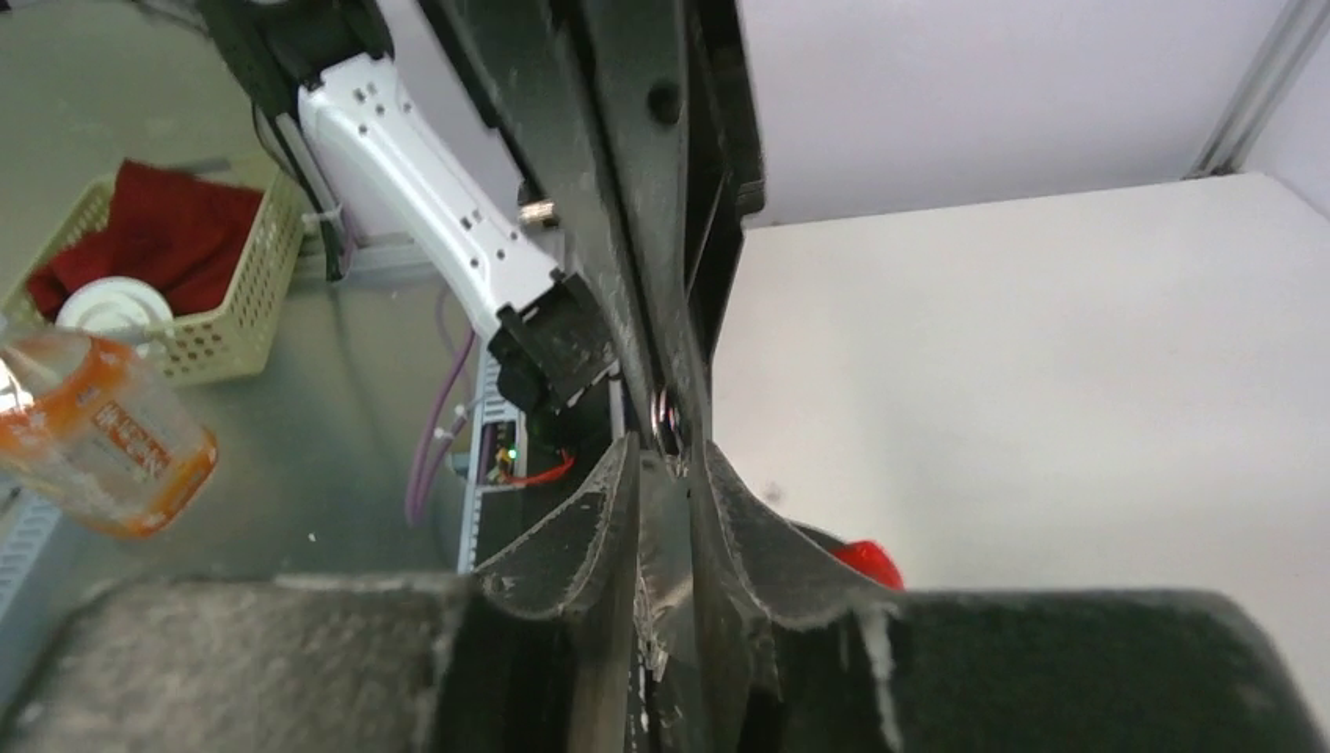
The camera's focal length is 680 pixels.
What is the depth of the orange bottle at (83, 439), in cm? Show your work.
True size ≈ 11.1 cm
Endpoints: (48, 497), (137, 353)
Size in pixels = √((137 - 48)² + (497 - 353)²) = 169 px
Depth = focal length · true size / size in pixels = 680 · 11.1 / 169 = 44.7 cm
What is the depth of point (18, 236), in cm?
82.2
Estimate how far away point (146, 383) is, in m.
0.481
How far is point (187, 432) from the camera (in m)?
0.518
